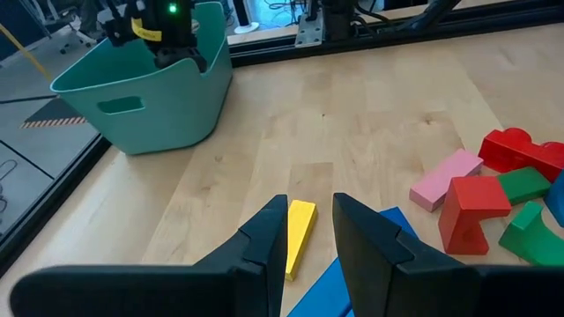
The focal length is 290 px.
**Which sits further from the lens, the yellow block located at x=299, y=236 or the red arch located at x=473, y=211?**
the yellow block

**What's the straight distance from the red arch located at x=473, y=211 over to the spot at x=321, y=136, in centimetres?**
roughly 20.3cm

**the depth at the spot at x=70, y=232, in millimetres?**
roughly 328mm

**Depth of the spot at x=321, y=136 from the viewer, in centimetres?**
roughly 36.3cm

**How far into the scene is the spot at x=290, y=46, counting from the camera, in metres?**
roughly 0.540m

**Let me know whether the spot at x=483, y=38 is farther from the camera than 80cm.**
no

